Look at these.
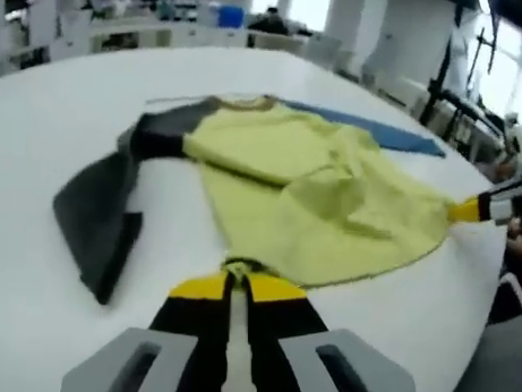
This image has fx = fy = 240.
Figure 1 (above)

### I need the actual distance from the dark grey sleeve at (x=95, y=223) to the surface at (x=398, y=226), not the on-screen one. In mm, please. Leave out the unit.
299

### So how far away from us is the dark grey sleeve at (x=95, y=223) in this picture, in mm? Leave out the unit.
161

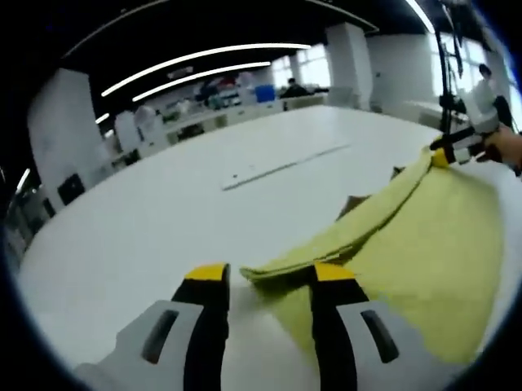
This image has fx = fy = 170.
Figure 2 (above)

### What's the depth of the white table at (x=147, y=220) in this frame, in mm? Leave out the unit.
221

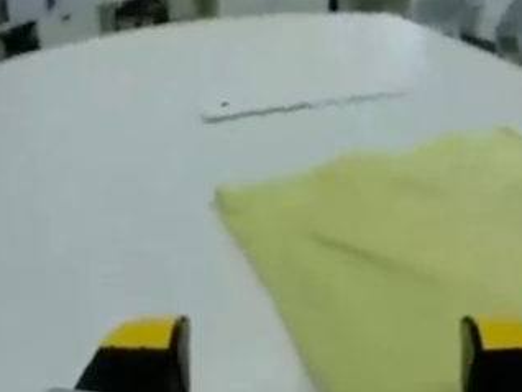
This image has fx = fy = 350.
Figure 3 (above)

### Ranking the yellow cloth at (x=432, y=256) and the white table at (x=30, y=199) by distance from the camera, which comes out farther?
white table

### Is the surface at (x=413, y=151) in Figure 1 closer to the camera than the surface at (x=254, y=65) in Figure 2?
yes

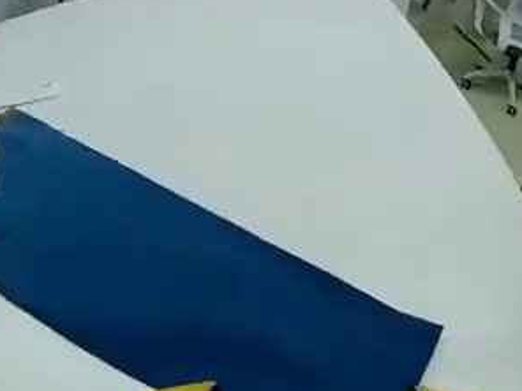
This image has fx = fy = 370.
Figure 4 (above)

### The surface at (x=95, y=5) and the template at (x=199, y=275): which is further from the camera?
surface at (x=95, y=5)

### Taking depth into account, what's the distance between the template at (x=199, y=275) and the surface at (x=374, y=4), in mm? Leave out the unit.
616

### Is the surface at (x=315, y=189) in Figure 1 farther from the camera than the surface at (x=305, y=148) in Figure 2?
no

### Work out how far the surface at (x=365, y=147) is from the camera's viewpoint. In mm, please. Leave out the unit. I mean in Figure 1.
346

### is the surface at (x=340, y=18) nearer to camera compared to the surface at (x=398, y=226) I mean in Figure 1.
no

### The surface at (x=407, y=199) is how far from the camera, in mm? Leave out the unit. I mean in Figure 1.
261

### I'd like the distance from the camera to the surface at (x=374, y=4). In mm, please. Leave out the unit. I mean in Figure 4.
603

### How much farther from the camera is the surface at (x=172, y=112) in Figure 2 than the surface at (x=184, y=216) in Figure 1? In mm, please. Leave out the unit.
4293

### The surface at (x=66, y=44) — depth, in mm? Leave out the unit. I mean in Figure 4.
543

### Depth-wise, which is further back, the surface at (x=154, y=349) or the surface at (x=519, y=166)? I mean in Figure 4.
surface at (x=519, y=166)

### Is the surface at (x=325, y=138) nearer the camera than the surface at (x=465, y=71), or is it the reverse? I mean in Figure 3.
surface at (x=325, y=138)

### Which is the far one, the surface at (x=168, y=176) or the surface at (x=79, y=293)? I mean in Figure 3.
surface at (x=168, y=176)

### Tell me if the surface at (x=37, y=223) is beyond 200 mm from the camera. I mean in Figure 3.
yes

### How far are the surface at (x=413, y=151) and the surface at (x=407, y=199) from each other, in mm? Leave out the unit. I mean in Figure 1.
242

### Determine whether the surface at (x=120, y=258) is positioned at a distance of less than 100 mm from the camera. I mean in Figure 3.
no

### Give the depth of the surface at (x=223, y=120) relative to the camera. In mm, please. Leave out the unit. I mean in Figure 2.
2107

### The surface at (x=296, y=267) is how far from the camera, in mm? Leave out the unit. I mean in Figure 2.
109

